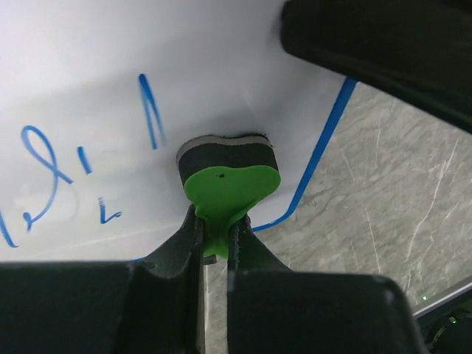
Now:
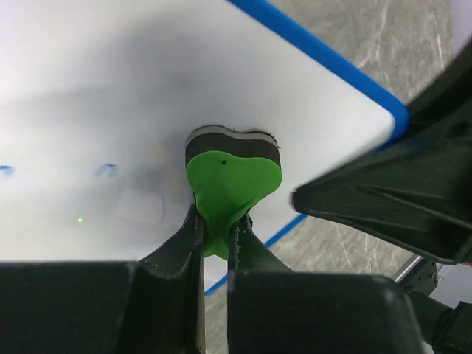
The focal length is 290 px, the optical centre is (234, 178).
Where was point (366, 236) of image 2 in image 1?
[413, 239]
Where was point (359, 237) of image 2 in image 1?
[401, 239]
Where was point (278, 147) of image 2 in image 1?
moved
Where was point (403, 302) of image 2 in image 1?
on the gripper
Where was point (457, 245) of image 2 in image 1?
out of view
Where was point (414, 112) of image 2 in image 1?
moved
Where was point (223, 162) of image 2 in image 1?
moved
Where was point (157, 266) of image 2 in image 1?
on the gripper
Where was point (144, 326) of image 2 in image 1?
on the gripper
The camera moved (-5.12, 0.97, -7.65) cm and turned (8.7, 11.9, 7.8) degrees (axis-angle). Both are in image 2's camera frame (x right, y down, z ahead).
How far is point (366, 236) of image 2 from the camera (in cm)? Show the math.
In image 1: (413, 239)
Lens distortion: small
With the camera's turn undone = (413, 239) rotated by (-8.7, -11.9, -7.8) degrees = (352, 258)
Parallax in y = 258 - 236 = 22 px
Pixels from centre = 258 - 178 = 80 px
Depth = (focal length · move down - pixels from centre · move ahead) / parallax = (290 · 0.97 - 80 · (-7.65)) / 22 = (281.3 - (-612)) / 22 = 893.3 / 22 = 40.6 cm
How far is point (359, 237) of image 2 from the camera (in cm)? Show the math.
In image 1: (401, 239)
Lens distortion: small
With the camera's turn undone = (401, 239) rotated by (-8.7, -11.9, -7.8) degrees = (342, 260)
Parallax in y = 260 - 237 = 23 px
Pixels from centre = 260 - 178 = 82 px
Depth = (focal length · move down - pixels from centre · move ahead) / parallax = (290 · 0.97 - 82 · (-7.65)) / 23 = (281.3 - (-627.3)) / 23 = 908.6 / 23 = 39.5 cm
